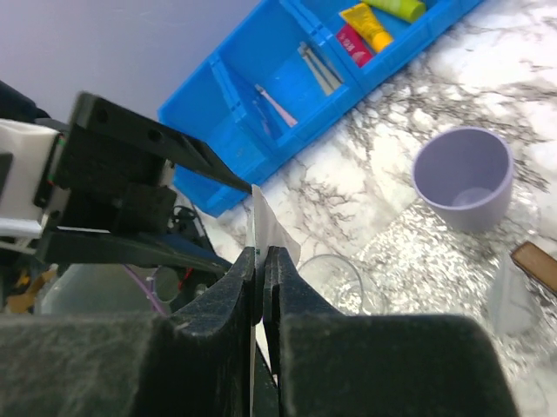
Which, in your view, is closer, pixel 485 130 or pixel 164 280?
pixel 485 130

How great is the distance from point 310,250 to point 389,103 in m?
0.236

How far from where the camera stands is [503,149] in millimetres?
274

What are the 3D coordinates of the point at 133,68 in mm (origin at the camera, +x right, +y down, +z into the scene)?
(-278, -270, 645)

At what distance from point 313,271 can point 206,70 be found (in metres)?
0.404

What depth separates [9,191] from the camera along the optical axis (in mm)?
200

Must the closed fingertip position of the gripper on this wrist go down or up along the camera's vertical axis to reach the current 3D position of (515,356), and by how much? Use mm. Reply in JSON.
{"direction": "down", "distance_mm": 115}

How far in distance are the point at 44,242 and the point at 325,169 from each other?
37.7 cm

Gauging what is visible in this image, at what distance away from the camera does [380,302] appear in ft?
1.293

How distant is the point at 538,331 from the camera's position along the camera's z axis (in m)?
0.304

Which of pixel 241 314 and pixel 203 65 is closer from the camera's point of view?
pixel 241 314

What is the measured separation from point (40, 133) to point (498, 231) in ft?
1.318

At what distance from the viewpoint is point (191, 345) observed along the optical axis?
0.133ft

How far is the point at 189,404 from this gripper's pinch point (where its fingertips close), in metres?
0.109

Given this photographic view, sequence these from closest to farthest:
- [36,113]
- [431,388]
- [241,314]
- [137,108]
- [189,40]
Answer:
[431,388] → [241,314] → [36,113] → [189,40] → [137,108]

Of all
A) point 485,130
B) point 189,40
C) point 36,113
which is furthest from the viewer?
point 189,40

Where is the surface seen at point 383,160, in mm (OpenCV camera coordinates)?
(138, -67, 457)

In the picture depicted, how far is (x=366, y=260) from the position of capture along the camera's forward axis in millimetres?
422

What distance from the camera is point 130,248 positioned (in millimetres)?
229

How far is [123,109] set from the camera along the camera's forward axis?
0.690ft

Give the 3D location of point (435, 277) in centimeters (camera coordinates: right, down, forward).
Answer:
(16.8, 7.3, 36.9)

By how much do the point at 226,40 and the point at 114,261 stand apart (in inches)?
19.12

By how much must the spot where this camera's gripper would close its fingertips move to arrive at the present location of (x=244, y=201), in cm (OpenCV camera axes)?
(-5.5, -3.4, 43.9)

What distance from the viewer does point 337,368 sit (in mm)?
31

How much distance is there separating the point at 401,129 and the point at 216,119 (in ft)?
1.251

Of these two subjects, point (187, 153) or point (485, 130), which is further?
point (485, 130)

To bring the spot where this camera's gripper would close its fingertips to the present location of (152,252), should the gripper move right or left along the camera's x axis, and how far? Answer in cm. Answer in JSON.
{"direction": "left", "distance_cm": 8.0}
